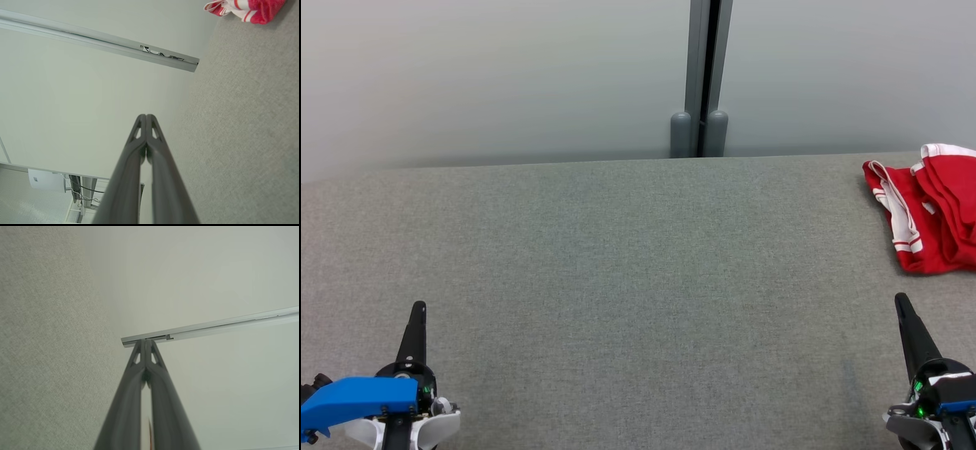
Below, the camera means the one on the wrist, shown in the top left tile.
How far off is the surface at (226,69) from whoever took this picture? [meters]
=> 0.242 meters.
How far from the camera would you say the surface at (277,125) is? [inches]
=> 5.7 inches.
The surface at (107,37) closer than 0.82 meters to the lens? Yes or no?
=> Yes.
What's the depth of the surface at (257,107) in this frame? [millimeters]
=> 170 millimeters.
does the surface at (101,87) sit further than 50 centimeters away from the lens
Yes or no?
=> Yes.
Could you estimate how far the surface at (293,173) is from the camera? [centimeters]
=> 12.4 centimeters.
